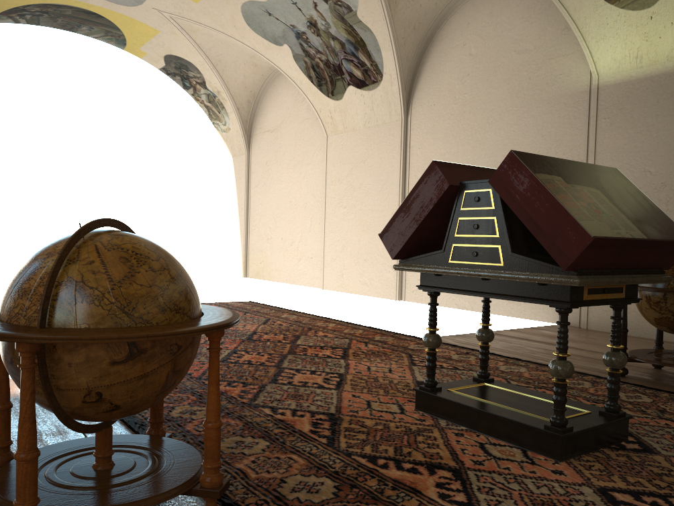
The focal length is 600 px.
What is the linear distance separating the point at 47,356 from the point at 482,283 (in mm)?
2868

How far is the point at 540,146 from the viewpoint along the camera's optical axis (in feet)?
35.7

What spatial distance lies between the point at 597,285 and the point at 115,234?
115 inches

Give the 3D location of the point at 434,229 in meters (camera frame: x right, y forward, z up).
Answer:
(0.75, 4.59, 0.18)

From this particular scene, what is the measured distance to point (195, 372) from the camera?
19.2 ft

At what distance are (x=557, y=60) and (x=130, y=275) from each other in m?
10.0

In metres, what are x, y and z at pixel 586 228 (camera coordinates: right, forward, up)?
(1.41, 3.37, 0.14)

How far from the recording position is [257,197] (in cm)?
1971

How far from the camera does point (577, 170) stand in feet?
13.3

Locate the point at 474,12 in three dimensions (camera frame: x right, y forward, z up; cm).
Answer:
(280, 1219, 489)

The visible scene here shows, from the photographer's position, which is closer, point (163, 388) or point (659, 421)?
point (163, 388)

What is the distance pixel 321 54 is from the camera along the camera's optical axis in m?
14.6

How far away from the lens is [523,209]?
369 cm

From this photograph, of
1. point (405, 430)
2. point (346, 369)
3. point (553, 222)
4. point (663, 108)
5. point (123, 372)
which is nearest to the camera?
point (123, 372)

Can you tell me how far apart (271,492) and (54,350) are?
139cm

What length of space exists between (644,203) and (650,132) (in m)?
5.86

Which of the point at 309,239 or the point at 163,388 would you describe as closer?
the point at 163,388

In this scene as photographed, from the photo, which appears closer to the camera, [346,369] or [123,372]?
[123,372]

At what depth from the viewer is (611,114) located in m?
9.68

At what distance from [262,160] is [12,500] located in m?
17.5

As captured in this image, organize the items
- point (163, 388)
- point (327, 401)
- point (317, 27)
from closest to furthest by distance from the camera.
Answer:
point (163, 388) → point (327, 401) → point (317, 27)

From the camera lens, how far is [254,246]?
19869mm

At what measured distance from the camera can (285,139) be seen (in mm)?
18263
